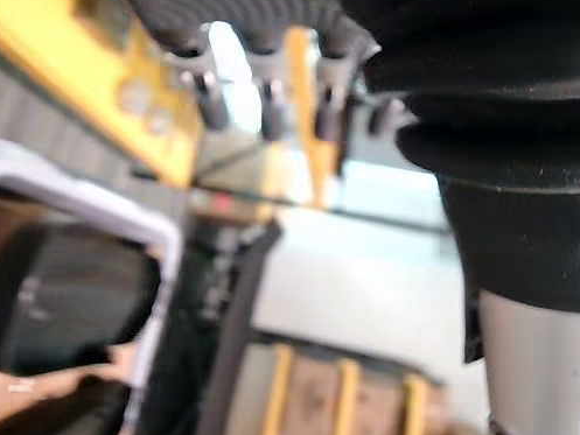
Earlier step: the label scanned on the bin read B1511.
Question: Roughly how far is the spot at pixel [169, 167] from the point located at [61, 296] in the actual scene, in meters? Just the number.
Answer: 0.807

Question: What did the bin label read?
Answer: B1511

Question: How far off is the point located at [61, 296] from whoever took this picture, in meters? Just the number.
Answer: 0.308

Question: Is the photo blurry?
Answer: Yes, most of the scene is blurred.

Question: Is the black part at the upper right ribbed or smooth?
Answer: It is ribbed, with several rounded folds.

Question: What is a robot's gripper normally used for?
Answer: Grasping and holding objects.

